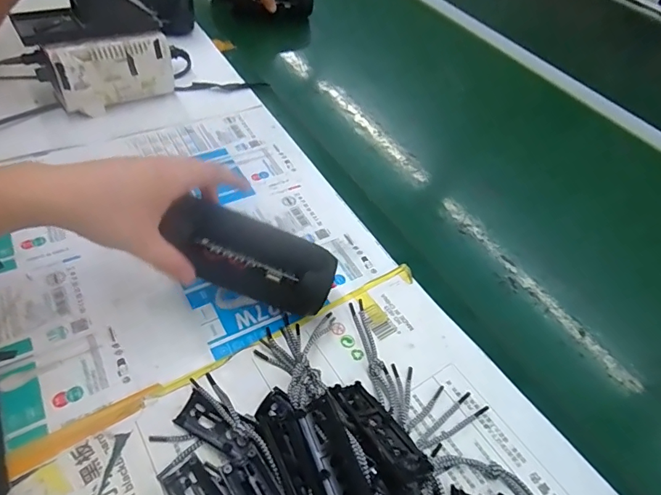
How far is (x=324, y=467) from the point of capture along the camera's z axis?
29.2 centimetres

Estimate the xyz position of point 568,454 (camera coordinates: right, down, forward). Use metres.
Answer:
(0.189, 0.165, 0.352)

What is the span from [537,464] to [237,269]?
28.5 centimetres

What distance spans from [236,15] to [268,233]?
2.218ft

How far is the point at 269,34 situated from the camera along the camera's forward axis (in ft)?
2.82

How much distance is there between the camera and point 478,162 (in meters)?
1.22

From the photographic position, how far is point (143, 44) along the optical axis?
0.56 meters

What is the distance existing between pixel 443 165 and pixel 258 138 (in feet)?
2.74

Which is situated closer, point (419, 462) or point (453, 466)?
point (419, 462)

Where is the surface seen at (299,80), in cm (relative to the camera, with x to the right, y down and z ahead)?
(-6.5, -35.4, 92.0)

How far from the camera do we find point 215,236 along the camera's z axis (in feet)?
1.17

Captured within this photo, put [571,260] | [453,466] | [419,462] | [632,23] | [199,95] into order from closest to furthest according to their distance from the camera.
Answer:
1. [419,462]
2. [453,466]
3. [199,95]
4. [571,260]
5. [632,23]

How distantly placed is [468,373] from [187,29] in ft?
2.35

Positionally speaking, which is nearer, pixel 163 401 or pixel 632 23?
pixel 163 401

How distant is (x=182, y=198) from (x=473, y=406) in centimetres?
29.5

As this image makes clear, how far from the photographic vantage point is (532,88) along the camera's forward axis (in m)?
1.12

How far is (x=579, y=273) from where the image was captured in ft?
2.69

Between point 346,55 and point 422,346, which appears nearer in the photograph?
point 422,346

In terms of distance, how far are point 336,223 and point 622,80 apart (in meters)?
1.15

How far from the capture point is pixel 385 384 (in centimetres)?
36.6

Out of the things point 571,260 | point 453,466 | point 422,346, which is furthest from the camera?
point 571,260

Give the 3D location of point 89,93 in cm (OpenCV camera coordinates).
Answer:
(-31.0, -19.9, 54.8)

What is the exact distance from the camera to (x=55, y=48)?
51.3 cm
